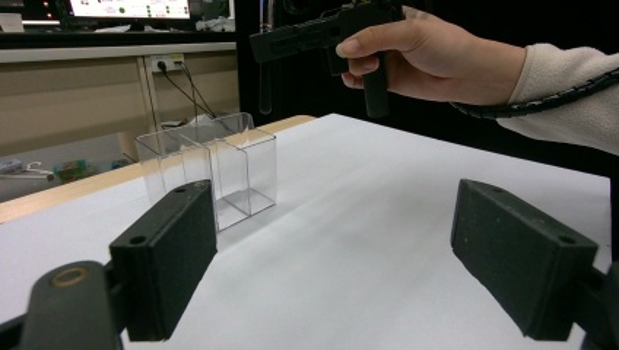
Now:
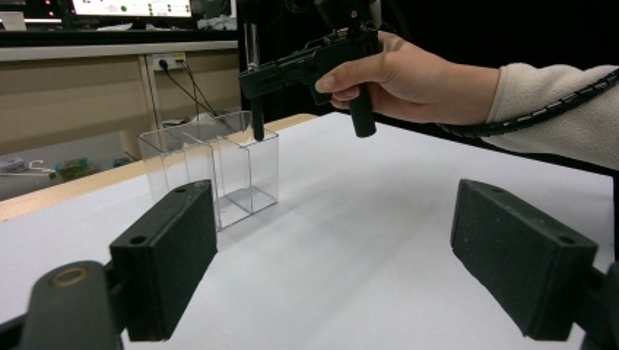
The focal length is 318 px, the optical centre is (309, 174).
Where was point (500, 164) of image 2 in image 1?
[497, 165]
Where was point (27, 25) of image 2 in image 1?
[25, 27]
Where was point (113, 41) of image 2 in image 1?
[111, 43]
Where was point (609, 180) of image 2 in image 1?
[607, 181]
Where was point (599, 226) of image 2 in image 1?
[598, 227]
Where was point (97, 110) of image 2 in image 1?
[95, 111]
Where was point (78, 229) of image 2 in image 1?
[75, 232]
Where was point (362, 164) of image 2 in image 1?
[360, 165]
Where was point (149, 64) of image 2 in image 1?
[147, 66]
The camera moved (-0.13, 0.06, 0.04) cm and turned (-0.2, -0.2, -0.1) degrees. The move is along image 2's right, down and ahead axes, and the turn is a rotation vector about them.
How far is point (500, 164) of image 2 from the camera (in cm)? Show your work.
Match in image 1: (497, 165)
Lens distortion: small
Without the rotation = (497, 165) rotated by (0.2, 0.2, 0.1) degrees = (499, 164)
Parallax in x = 499 - 500 = -1 px, too small to triangulate
Depth ≈ 51.3 cm
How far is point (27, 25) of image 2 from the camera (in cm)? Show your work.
Match in image 1: (25, 27)
Lens distortion: small
Without the rotation = (25, 27) rotated by (0.2, 0.2, 0.1) degrees = (27, 26)
Parallax in y = 26 - 25 = 1 px, too small to triangulate
Depth ≈ 148.3 cm
